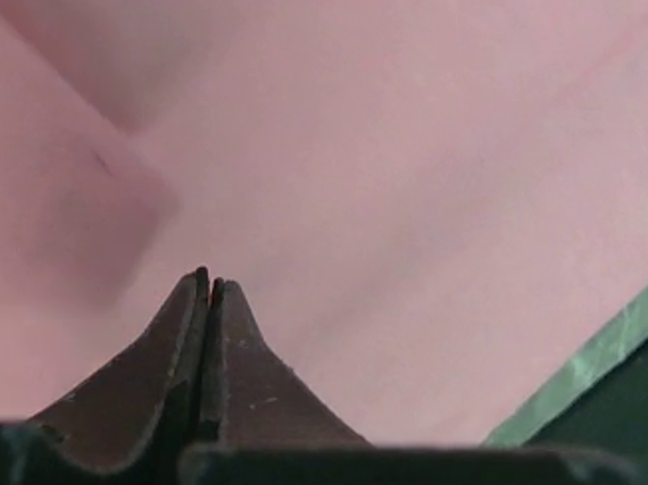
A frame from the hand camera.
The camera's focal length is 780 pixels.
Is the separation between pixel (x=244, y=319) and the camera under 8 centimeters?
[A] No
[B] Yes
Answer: A
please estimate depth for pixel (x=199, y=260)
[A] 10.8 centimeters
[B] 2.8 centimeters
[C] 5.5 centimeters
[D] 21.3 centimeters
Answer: D
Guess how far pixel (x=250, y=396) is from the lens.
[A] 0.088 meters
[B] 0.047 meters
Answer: A
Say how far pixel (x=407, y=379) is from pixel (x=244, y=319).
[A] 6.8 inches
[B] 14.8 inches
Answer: A
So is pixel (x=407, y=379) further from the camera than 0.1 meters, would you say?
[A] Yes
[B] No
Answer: A
